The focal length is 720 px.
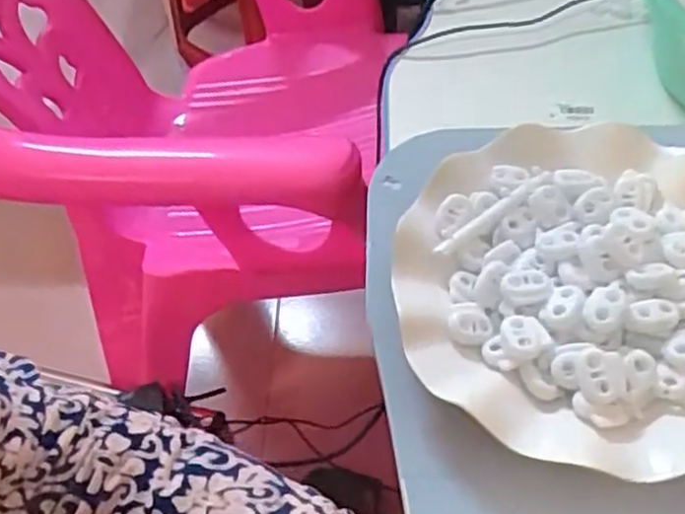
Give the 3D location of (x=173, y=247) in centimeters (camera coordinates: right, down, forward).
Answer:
(-18.8, -1.2, 83.0)

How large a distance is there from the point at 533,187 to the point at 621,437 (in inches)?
5.04

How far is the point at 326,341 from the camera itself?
5.819 ft

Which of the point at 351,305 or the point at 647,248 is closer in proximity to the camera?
the point at 647,248

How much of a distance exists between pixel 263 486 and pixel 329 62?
33.26 inches

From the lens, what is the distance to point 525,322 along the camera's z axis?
0.996 ft

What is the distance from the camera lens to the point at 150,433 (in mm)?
294

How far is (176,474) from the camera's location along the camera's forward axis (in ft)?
0.918

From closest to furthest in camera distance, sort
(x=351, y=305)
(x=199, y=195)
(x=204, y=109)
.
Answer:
(x=199, y=195), (x=204, y=109), (x=351, y=305)

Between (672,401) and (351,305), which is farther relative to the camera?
(351,305)

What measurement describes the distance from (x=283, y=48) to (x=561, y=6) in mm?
528

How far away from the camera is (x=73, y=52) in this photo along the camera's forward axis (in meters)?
0.890

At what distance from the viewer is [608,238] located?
31.6 cm

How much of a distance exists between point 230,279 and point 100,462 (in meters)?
0.516

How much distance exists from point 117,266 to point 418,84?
1.901ft

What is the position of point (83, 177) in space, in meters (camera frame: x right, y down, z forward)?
(-0.193, -0.060, 0.553)

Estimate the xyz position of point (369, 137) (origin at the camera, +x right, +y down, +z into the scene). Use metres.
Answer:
(0.035, -0.152, 0.908)

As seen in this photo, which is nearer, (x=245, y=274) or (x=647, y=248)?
(x=647, y=248)

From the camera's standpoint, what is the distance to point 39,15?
86.1 centimetres

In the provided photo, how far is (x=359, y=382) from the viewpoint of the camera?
1.257 metres

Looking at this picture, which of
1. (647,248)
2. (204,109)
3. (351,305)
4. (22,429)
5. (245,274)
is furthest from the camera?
(351,305)

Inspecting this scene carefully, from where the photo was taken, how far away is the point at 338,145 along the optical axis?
56.1cm

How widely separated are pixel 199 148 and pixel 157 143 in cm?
3.3
